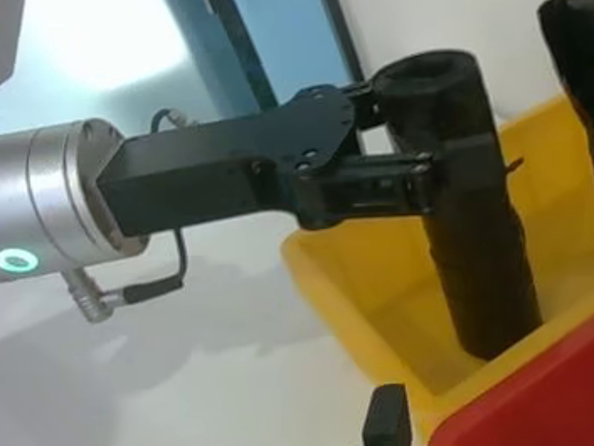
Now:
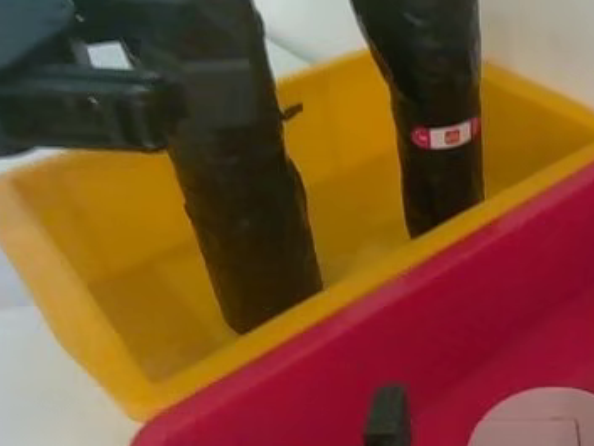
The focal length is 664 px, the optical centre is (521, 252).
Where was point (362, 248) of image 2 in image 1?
[568, 276]
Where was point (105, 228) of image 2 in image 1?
[361, 274]
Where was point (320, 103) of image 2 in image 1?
[520, 151]
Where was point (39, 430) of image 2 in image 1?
[333, 439]
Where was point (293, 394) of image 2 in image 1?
[542, 403]
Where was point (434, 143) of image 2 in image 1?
out of view
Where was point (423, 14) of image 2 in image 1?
out of view
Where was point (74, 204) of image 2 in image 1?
[340, 256]
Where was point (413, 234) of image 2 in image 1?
out of view
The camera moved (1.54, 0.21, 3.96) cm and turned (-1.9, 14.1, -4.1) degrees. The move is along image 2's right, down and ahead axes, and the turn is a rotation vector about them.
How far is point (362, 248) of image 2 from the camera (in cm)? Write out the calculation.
Same point in image 1: (568, 276)
Lens distortion: small
With the camera's turn undone = (568, 276) rotated by (1.9, -14.1, 4.1) degrees = (402, 251)
Disparity in x = 402 - 362 = 40 px
Pixels from centre = 402 - 521 = -119 px
Depth = (focal length * move right - pixels from centre * move ahead) / disparity = (664 * 1.54 - (-119) * 3.96) / 40 = (1022.56 - (-471.24)) / 40 = 1493.8 / 40 = 37.3 cm
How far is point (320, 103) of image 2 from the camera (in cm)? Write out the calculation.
Same point in image 1: (520, 151)
Lens distortion: small
With the camera's turn undone = (520, 151) rotated by (1.9, -14.1, 4.1) degrees = (361, 119)
Disparity in x = 361 - 320 = 41 px
Pixels from centre = 361 - 521 = -160 px
Depth = (focal length * move right - pixels from centre * move ahead) / disparity = (664 * 1.54 - (-160) * 3.96) / 41 = (1022.56 - (-633.6)) / 41 = 1656.16 / 41 = 40.4 cm
